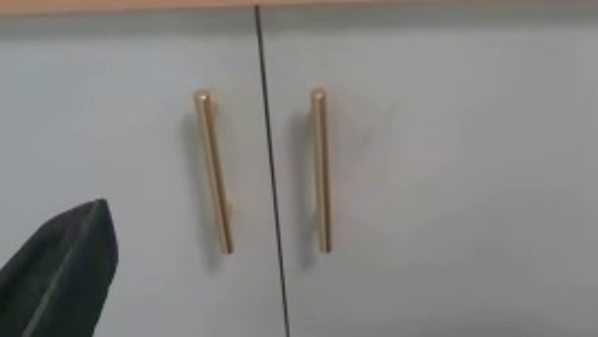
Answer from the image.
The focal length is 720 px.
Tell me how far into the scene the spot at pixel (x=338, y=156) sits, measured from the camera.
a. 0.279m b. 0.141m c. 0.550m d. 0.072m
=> c
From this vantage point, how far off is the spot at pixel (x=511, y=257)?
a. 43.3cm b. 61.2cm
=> b
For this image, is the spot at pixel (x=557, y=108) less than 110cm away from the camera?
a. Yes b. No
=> a
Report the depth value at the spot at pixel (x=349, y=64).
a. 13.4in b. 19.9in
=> b
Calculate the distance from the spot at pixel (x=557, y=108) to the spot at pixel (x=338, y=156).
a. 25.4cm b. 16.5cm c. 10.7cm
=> b
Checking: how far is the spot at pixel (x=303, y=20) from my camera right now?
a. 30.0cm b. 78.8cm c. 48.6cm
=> c
